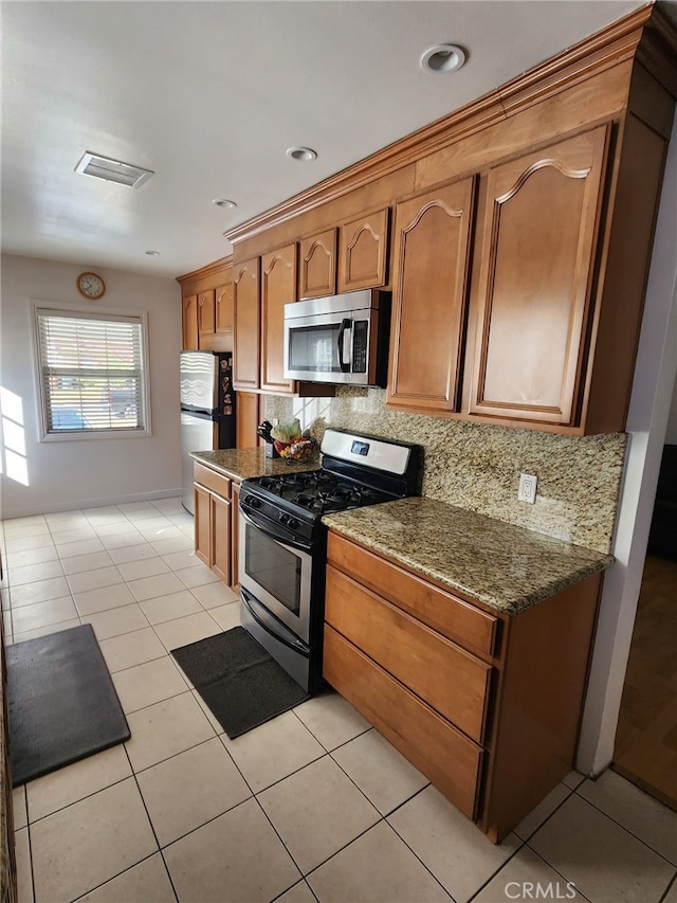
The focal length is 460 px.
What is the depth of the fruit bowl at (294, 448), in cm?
303.9
